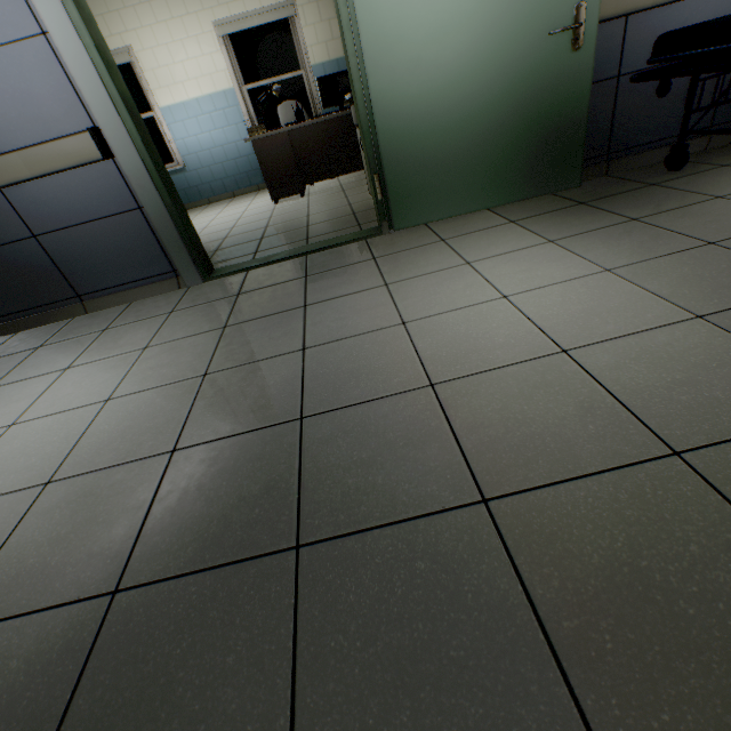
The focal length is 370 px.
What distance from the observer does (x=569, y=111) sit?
97.8 inches

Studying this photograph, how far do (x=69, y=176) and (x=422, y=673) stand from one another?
340 cm

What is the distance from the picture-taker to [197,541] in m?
1.04

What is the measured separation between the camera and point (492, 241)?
2.36 meters

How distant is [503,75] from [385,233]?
1.24 metres

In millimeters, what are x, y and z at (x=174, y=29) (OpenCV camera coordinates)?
(-3016, -5303, 5762)

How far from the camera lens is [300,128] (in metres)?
4.91

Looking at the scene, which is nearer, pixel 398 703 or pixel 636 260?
pixel 398 703

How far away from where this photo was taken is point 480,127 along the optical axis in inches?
99.1

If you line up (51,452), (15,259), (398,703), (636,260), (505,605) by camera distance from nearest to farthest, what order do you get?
(398,703) → (505,605) → (51,452) → (636,260) → (15,259)

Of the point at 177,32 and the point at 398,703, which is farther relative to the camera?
the point at 177,32

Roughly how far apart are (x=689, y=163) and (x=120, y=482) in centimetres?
407

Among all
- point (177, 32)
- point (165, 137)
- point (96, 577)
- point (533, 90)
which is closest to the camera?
point (96, 577)

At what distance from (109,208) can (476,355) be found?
9.29 ft

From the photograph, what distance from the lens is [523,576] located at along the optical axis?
79 cm

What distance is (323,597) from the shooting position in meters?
0.84

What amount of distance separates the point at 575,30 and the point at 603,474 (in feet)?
9.04

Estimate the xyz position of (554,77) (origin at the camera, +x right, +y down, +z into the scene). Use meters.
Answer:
(1.23, -1.87, 2.38)

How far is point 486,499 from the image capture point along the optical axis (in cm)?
95

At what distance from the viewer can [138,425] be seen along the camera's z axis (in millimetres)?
1567

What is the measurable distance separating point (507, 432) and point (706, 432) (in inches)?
19.3

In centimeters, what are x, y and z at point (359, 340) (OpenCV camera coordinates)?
(-3, -12, 173)

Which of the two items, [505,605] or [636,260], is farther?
[636,260]
